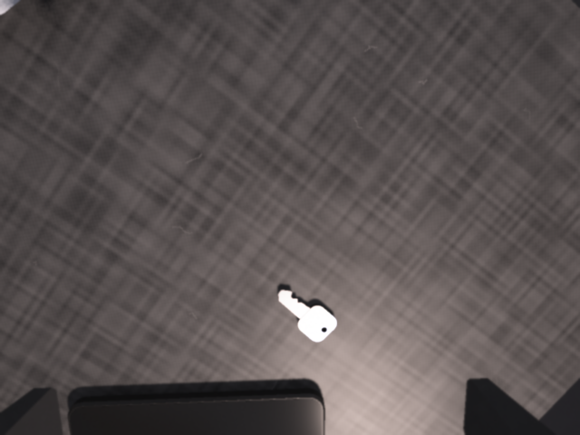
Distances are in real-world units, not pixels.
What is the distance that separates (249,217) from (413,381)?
142 millimetres

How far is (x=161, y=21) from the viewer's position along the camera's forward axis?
18.6cm

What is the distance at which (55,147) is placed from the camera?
0.643 feet

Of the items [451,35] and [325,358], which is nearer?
[451,35]

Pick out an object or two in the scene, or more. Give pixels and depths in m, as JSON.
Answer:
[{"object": "key", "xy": [309, 316], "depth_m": 0.217}]

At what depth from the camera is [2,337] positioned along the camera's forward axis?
0.710ft

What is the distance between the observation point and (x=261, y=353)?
225mm

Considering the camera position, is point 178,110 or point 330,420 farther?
point 330,420

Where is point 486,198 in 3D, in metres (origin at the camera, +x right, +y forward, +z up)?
(0.109, 0.211, 0.011)

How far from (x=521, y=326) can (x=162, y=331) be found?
0.212 metres

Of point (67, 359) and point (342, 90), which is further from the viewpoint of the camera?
point (67, 359)

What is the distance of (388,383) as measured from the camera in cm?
23.3

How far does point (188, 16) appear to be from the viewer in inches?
7.31

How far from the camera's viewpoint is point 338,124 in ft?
0.654

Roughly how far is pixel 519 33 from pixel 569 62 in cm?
3.2

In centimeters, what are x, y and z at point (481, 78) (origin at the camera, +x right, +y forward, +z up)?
(9.9, 19.7, 7.2)

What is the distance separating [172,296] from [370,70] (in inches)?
6.39

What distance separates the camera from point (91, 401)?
220mm
